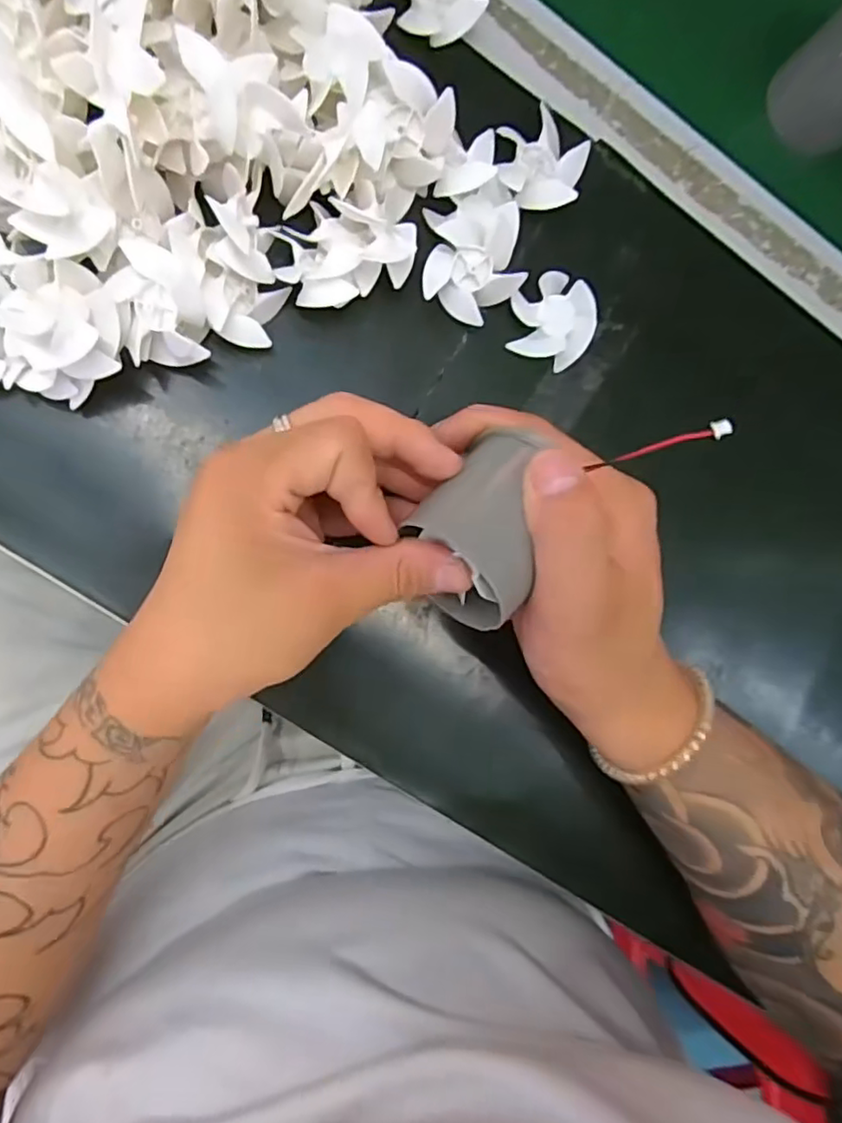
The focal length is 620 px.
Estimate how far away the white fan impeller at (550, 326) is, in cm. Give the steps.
Opposite edges: (554, 270), (554, 372)
True size ≈ 4.6 cm
Apparent size = 372 − 270 = 102 px
Depth = focal length × true size / apparent size = 620 × 4.6 / 102 = 28.0 cm
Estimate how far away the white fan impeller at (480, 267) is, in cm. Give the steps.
Opposite edges: (476, 192), (476, 326)
True size ≈ 5.9 cm
Apparent size = 326 − 192 = 134 px
Depth = focal length × true size / apparent size = 620 × 5.9 / 134 = 27.3 cm
